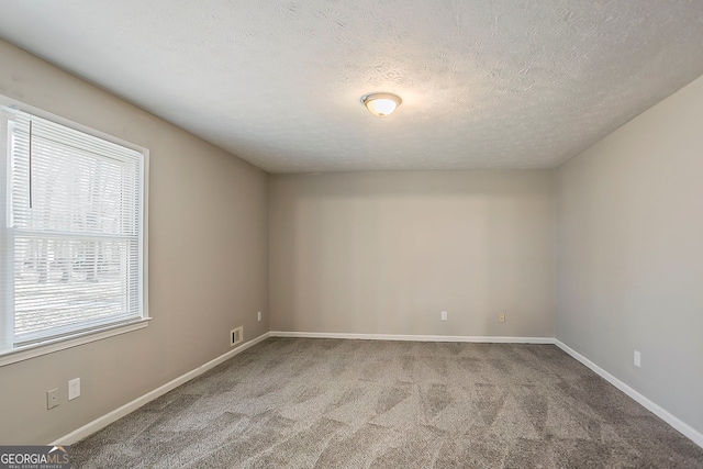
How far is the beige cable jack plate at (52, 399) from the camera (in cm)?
216.4
